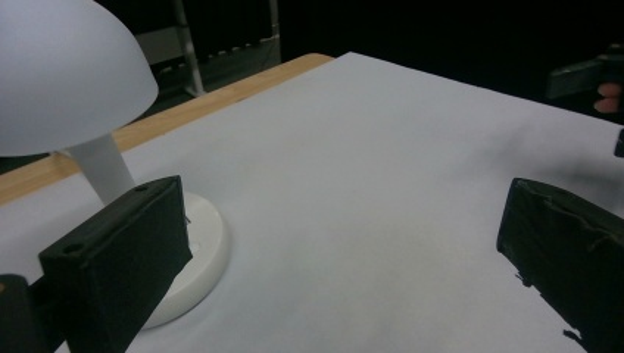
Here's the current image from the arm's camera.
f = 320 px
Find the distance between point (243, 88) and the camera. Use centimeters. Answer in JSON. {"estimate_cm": 53.9}
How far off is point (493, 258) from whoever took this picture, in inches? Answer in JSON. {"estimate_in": 10.2}
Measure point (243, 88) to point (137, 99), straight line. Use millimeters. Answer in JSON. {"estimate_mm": 396}
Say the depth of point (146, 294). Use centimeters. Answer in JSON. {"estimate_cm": 7.1}
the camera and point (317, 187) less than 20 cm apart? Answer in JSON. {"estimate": false}
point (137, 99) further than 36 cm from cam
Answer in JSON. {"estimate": false}
